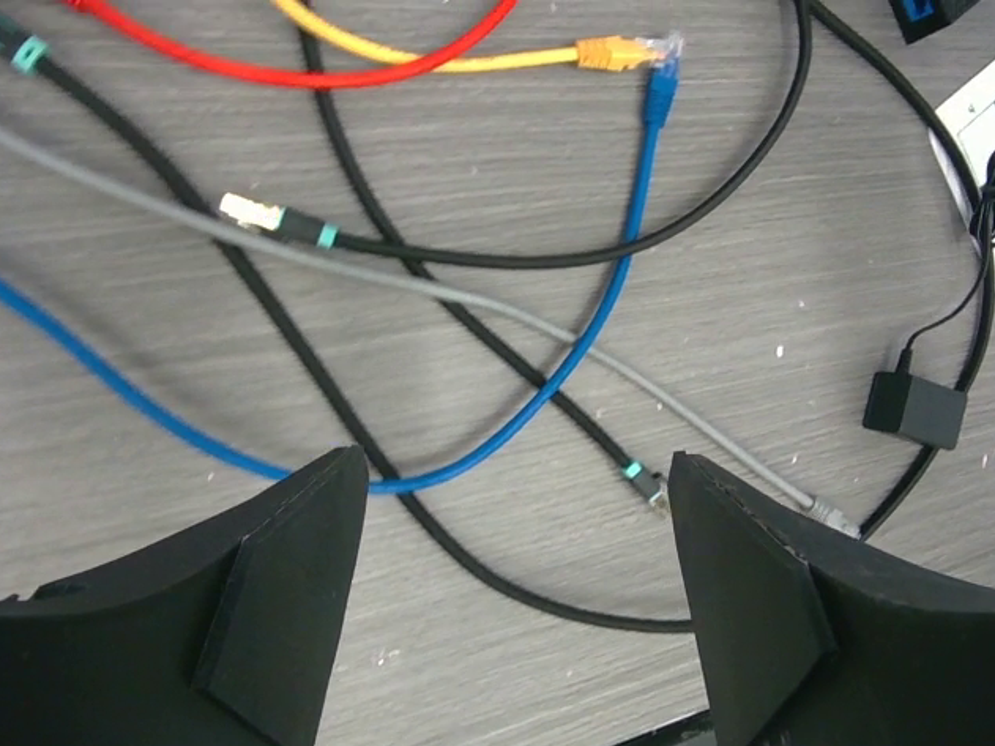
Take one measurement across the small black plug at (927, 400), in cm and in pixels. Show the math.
Real span: about 5.6 cm
Edge pixels: (873, 384), (964, 411)
Span in the image = sqrt((964 - 873)^2 + (411 - 384)^2) = 95 px
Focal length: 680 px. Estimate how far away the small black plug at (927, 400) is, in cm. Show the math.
Distance from the camera = focal length * real span / span in the image = 680 * 5.6 / 95 = 40.1 cm
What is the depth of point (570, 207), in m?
0.32
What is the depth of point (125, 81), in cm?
25.2
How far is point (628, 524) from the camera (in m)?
0.34
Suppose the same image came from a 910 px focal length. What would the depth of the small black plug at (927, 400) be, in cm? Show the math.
Distance from the camera = focal length * real span / span in the image = 910 * 5.6 / 95 = 53.6 cm
